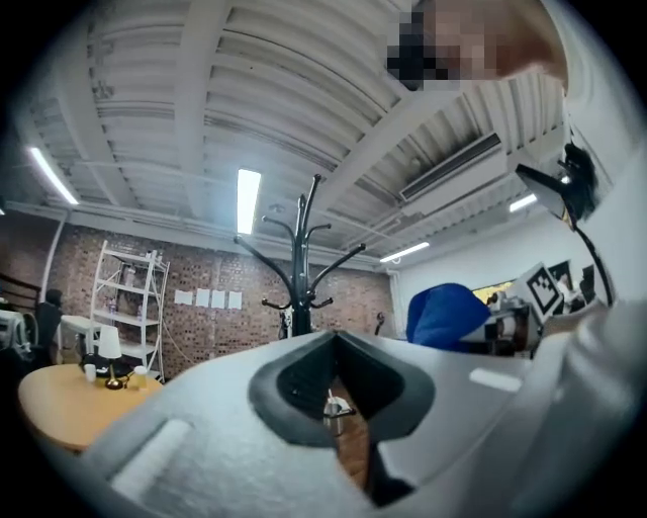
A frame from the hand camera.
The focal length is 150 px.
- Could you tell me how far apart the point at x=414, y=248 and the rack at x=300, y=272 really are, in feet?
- 9.3 feet
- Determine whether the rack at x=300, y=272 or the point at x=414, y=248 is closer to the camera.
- the rack at x=300, y=272
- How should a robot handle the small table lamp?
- Grip it gently by its base or stem, keep it upright, and avoid squeezing the shade.
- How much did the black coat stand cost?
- I can't tell what the coat stand cost from a photo.
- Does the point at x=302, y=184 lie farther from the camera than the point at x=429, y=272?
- no
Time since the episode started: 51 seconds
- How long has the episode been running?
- The episode has been running for 51 seconds.
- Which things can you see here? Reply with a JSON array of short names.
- ["coat stand", "white shelf", "table lamp", "round wooden table", "blue rounded object", "brick wall", "sheets of paper", "ceiling lights", "black and white marker board"]
